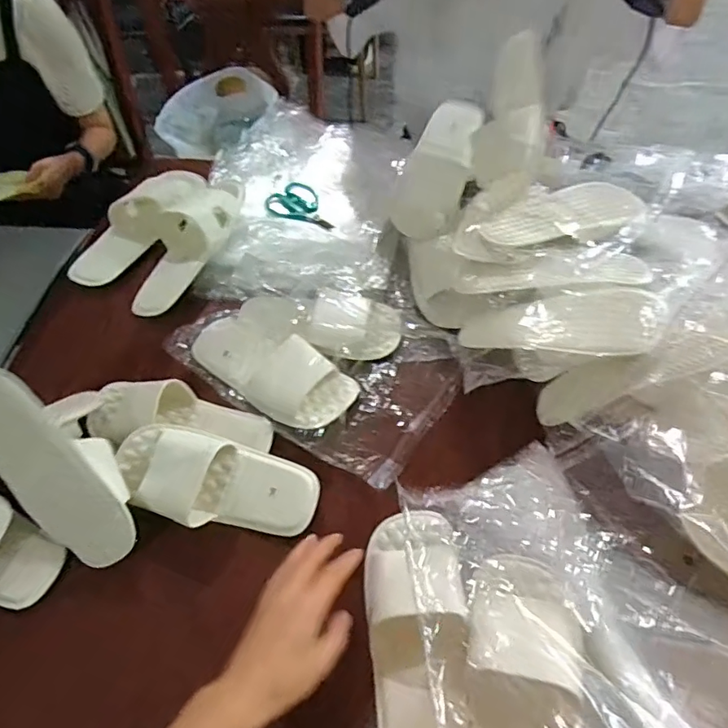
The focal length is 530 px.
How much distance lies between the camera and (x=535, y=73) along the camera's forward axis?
0.683 metres

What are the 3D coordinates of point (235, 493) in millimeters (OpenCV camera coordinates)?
(-143, 145, 588)

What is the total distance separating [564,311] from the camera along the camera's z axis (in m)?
0.602

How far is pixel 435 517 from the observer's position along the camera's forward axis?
0.509 m

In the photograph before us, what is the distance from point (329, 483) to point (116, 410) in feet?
0.947

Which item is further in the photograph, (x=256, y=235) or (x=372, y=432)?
(x=256, y=235)

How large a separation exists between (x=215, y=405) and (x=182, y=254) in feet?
0.948

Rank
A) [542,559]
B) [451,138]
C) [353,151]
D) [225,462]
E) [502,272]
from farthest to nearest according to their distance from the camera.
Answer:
[353,151] → [451,138] → [502,272] → [225,462] → [542,559]

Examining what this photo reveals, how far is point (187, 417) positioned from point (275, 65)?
979mm

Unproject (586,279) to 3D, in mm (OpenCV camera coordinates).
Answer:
(267, -101, 631)

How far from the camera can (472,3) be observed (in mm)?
915

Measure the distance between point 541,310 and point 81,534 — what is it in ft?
1.839

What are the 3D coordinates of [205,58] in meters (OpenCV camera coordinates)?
(-0.371, -0.715, 1.234)

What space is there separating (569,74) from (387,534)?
879 millimetres

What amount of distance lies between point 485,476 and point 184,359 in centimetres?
42.5

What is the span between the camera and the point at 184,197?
892mm

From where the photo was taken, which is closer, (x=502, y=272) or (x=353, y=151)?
(x=502, y=272)

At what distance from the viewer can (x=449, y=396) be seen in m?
0.668

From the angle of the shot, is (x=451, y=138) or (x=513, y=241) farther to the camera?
(x=451, y=138)

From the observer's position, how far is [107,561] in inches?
21.56

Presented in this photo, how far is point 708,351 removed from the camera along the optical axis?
20.25 inches

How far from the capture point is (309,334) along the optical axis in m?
0.675

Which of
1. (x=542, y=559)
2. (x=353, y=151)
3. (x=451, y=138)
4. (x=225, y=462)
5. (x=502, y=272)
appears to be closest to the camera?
(x=542, y=559)
